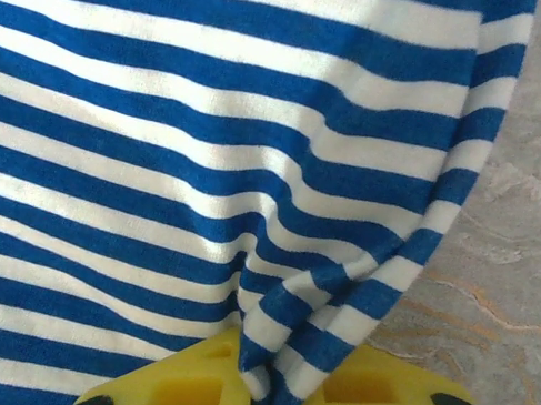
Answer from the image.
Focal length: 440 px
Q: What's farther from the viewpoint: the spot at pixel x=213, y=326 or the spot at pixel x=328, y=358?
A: The spot at pixel x=213, y=326.
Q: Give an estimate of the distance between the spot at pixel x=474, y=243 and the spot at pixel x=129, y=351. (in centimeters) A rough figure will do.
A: 8 centimetres.
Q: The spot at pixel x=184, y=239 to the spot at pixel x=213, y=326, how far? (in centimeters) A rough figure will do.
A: 2 centimetres.
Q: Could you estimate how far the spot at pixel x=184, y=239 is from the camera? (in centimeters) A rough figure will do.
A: 9 centimetres.
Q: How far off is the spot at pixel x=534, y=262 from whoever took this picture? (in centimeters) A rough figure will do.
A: 9 centimetres.
